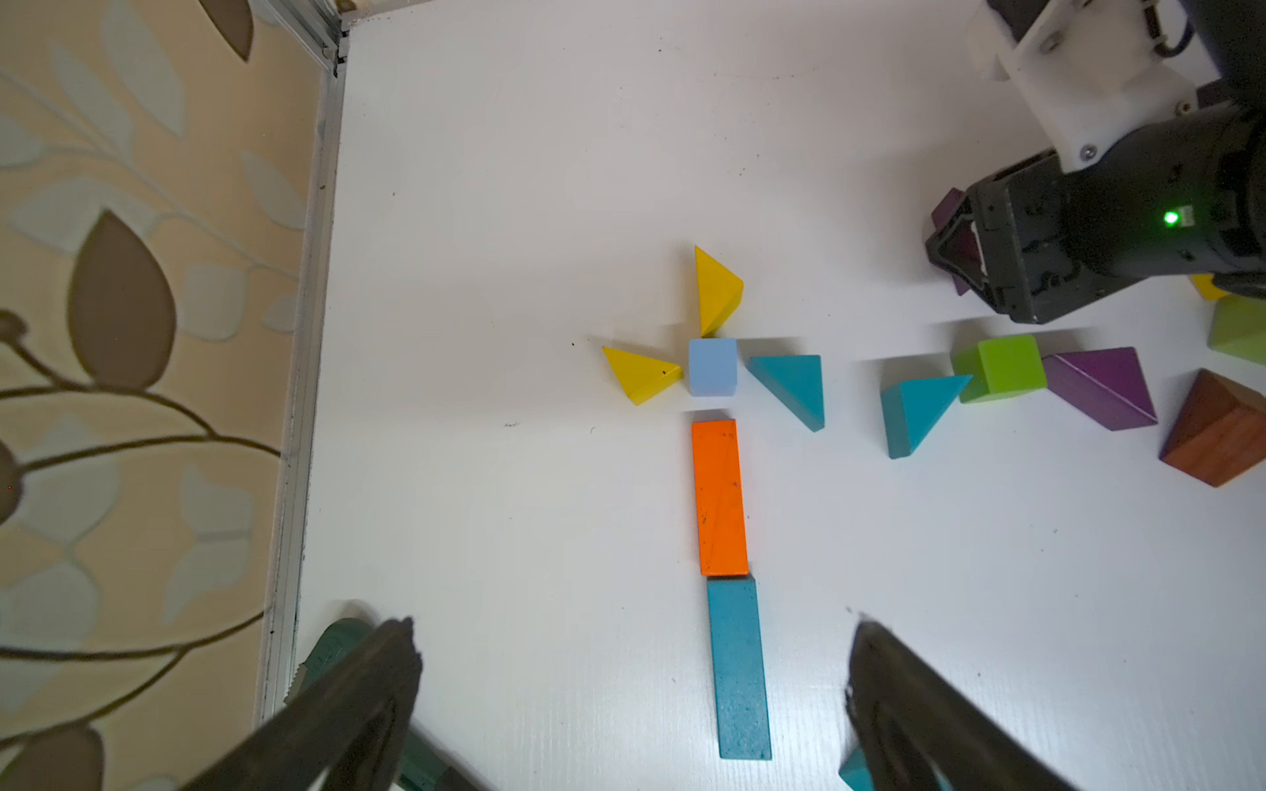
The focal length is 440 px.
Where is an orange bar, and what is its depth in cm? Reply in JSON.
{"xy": [719, 487], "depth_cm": 27.8}
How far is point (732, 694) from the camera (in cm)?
25.5
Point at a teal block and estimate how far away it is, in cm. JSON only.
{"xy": [732, 594], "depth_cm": 26.5}
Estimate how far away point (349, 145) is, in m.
0.40
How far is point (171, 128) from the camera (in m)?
0.33
